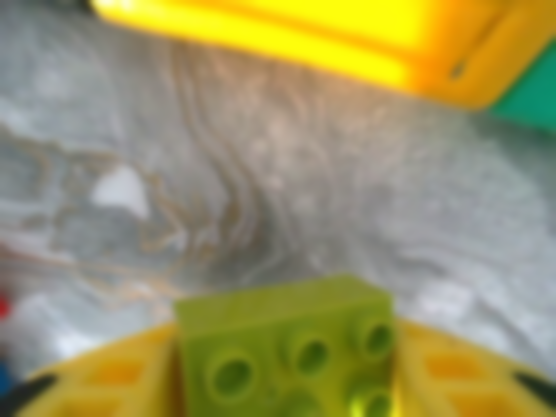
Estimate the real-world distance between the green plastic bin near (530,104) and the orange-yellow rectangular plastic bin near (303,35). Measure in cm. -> 7.0
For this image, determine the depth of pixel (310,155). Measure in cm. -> 13.0
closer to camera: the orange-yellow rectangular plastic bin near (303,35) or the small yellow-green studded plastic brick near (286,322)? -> small yellow-green studded plastic brick
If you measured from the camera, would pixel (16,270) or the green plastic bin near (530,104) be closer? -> green plastic bin near (530,104)
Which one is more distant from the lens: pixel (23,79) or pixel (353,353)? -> pixel (23,79)
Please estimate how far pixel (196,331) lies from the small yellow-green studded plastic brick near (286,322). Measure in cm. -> 1.8
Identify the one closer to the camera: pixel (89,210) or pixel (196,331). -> pixel (196,331)
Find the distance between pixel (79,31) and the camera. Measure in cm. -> 12.2
